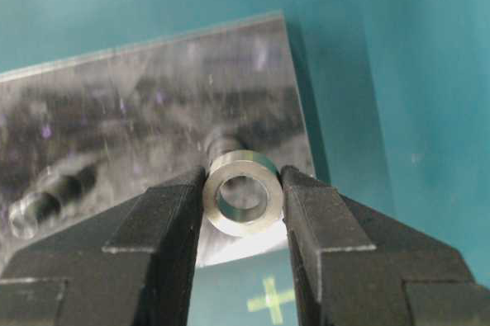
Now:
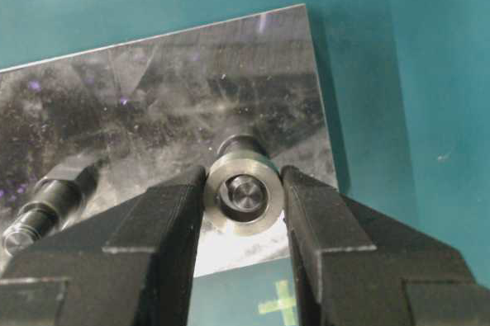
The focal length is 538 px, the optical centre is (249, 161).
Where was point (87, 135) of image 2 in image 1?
[87, 135]
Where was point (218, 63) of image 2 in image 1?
[206, 68]
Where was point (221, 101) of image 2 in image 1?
[209, 104]
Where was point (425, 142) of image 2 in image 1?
[398, 143]
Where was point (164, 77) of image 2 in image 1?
[157, 81]
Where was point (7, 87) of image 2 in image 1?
[16, 92]
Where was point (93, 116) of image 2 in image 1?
[93, 118]
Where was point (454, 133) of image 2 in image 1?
[426, 134]
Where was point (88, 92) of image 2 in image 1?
[89, 95]
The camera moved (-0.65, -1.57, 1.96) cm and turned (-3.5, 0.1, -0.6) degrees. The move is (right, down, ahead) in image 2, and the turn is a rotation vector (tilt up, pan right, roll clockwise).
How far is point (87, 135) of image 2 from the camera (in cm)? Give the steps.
Match in image 1: (87, 135)
Lens distortion: small
Without the rotation = (87, 135) rotated by (3.5, -0.1, 0.6) degrees = (86, 100)
Shift in y = 100 - 135 = -35 px
Pixels from centre = 100 - 161 = -61 px
Depth = (focal length * move down - pixels from centre * move ahead) / shift = (538 * (-1.57) - (-61) * 1.96) / (-35) = (-844.66 - (-119.56)) / (-35) = -725.1 / (-35) = 20.7 cm
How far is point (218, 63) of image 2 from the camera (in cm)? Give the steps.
Match in image 1: (206, 68)
Lens distortion: small
Without the rotation = (206, 68) rotated by (3.5, -0.1, 0.6) degrees = (206, 33)
Shift in y = 33 - 63 = -30 px
Pixels from centre = 33 - 161 = -128 px
Depth = (focal length * move down - pixels from centre * move ahead) / shift = (538 * (-1.57) - (-128) * 1.96) / (-30) = (-844.66 - (-250.88)) / (-30) = -593.78 / (-30) = 19.8 cm
